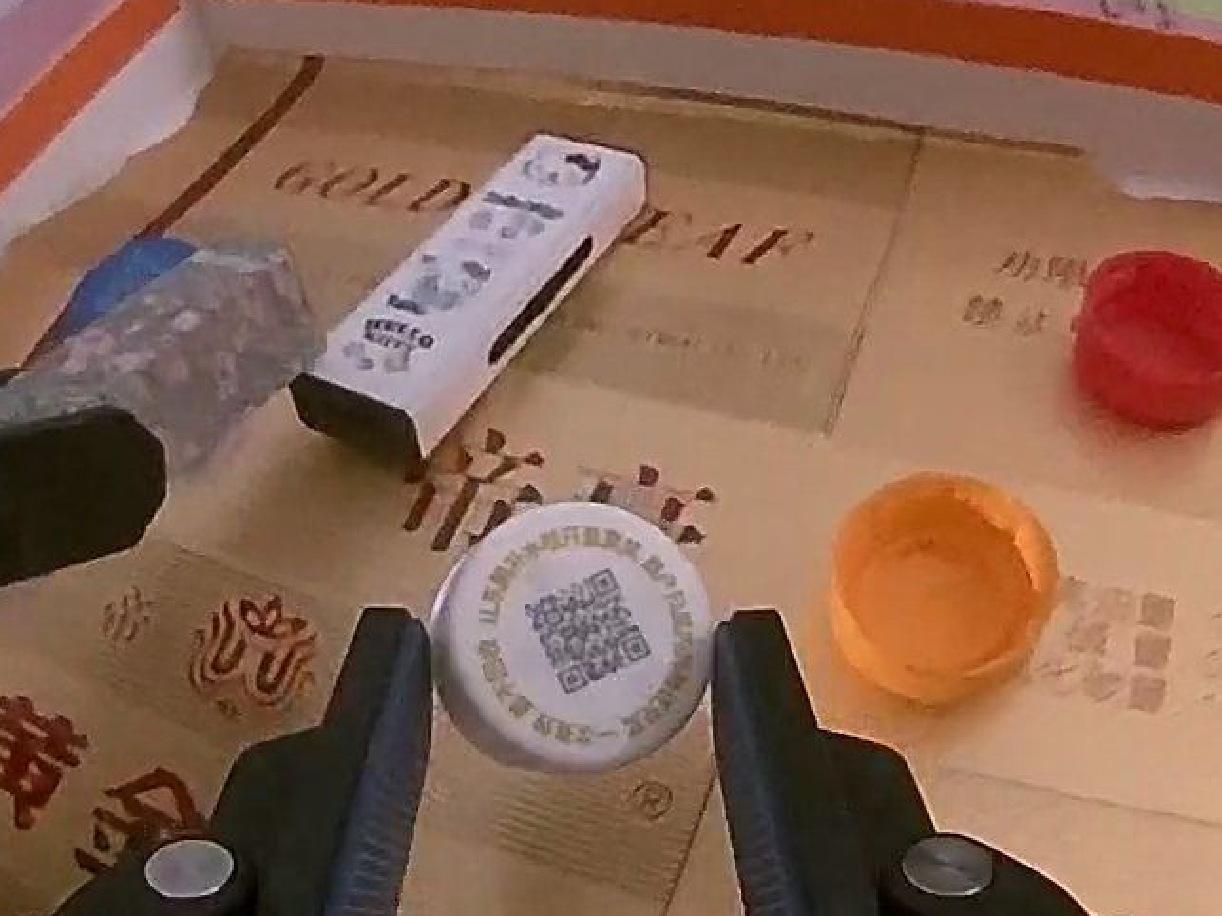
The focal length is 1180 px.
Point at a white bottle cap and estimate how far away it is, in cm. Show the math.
Pixel: (574, 629)
Edge pixels: (571, 502), (571, 770)
Apparent size = 770 - 502 = 268 px
Real size ≈ 2.8 cm
Distance = focal length · real size / apparent size = 1180 · 2.8 / 268 = 12.3 cm
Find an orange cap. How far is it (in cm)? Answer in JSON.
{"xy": [943, 569], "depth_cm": 15.1}
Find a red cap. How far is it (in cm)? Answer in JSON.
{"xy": [1165, 329], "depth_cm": 17.3}
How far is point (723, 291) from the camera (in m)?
0.20
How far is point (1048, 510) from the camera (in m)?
0.16
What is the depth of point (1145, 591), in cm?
15.0
